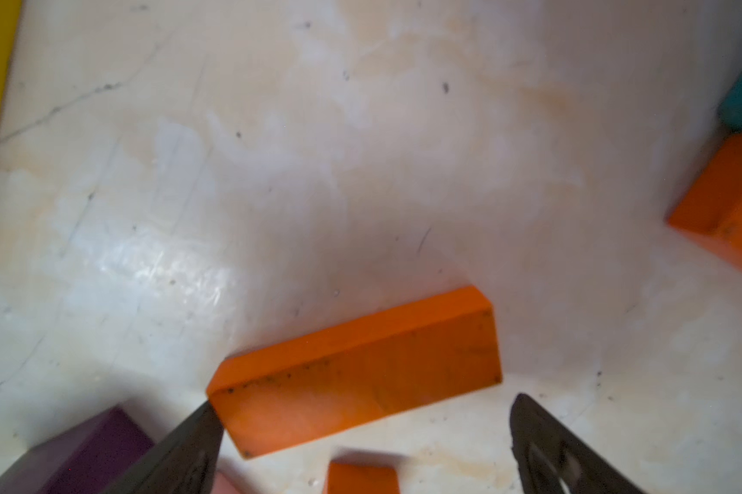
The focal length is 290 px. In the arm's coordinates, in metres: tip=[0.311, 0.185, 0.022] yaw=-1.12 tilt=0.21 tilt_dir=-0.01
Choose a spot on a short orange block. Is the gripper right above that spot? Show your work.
Short orange block: at (359, 489)
Spot straight below the gripper: (359, 421)
Offset right in the picture ≈ 0.001 m
Offset up in the picture ≈ -0.035 m
Picture right, in the arm's axes = (cos(yaw), sin(yaw)) = (cos(-1.12), sin(-1.12)) = (0.436, -0.900)
Picture up, in the arm's axes = (-sin(yaw), cos(yaw)) = (0.900, 0.436)
Move = offset right × picture right + offset up × picture up = 0.001 × (0.436, -0.900) + (-0.035) × (0.900, 0.436) = (-0.031, -0.016) m
New position = tip + move = (0.311, 0.185) + (-0.031, -0.016) = (0.280, 0.169) m
Distance to move = √((-0.031)² + (-0.016)²) = 0.035 m
Lined up (within 0.02 m)? 0.035 ≥ 0.02, so no
